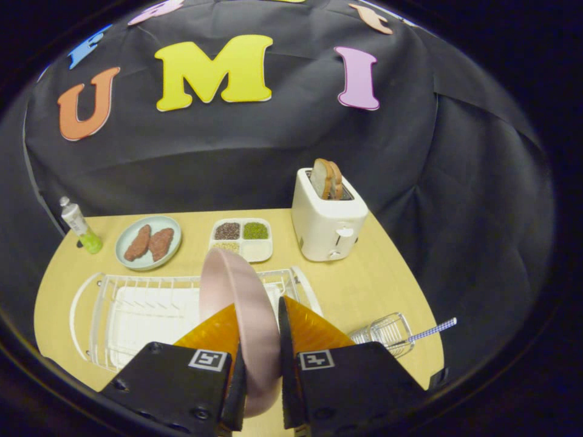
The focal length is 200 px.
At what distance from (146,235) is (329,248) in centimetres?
49.5

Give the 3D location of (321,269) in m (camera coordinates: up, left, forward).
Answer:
(-0.140, -0.075, 0.459)

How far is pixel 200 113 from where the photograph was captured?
456mm

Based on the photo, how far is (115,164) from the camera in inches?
17.15

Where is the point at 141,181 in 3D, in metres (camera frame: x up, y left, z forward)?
(0.156, 0.519, 0.527)

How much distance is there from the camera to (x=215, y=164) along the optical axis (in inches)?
23.07

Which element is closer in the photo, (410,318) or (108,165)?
(410,318)

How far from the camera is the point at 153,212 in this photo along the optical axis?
2.055 ft

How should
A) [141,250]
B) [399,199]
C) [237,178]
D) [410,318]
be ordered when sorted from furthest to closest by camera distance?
1. [399,199]
2. [237,178]
3. [141,250]
4. [410,318]

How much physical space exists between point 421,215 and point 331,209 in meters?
0.694

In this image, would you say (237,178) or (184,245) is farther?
(237,178)

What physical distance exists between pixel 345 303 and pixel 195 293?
1.051 ft

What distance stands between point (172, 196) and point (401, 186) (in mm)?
990

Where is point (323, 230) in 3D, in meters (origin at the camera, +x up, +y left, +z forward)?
(-0.030, -0.069, 0.410)

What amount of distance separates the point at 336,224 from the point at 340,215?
0.024 meters

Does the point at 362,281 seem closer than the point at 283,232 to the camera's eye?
Yes

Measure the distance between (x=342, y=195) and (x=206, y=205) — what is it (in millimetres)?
489

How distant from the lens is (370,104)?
54.6cm

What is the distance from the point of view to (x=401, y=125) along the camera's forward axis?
61.5 cm

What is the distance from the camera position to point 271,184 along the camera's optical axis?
692mm

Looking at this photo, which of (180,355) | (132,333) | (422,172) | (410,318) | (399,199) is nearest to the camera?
(180,355)

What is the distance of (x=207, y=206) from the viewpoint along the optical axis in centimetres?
68.4

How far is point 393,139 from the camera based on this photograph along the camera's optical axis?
65.6 centimetres
